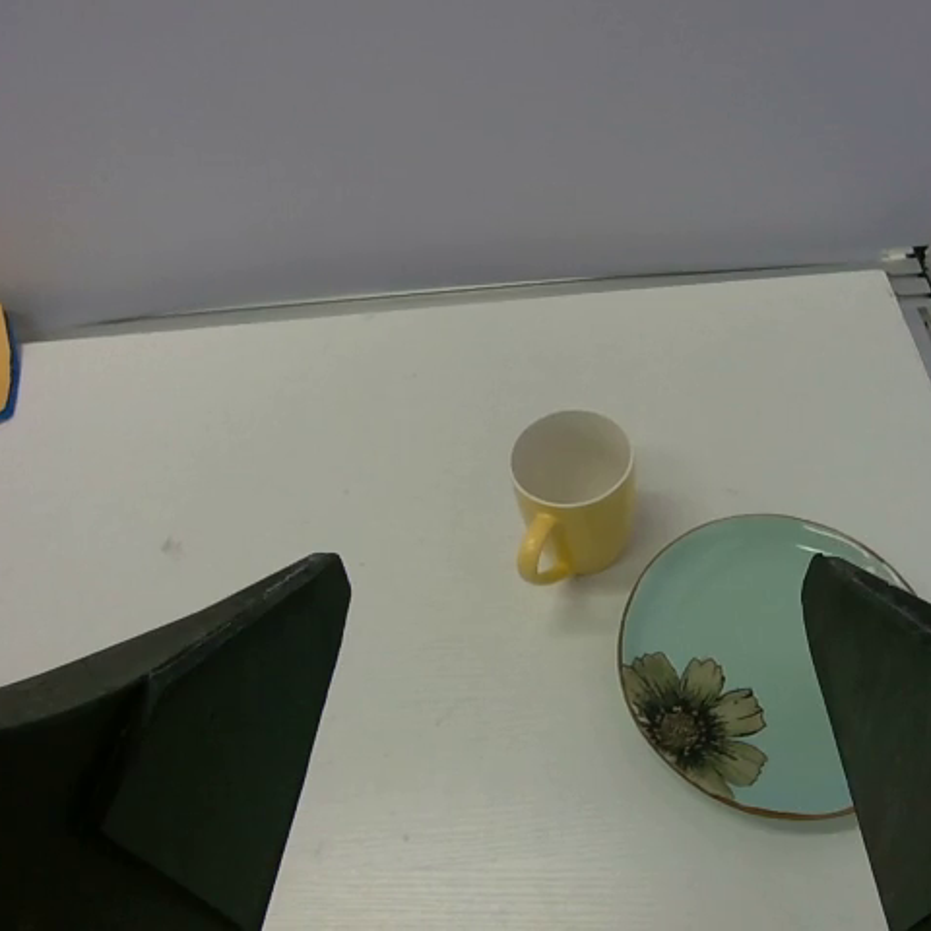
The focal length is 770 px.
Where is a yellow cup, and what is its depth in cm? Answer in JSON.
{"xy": [573, 474], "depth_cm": 52.3}
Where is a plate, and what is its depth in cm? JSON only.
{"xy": [716, 664], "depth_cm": 48.3}
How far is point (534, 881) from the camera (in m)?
0.42
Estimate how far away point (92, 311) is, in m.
0.78
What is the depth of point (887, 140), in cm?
64.4
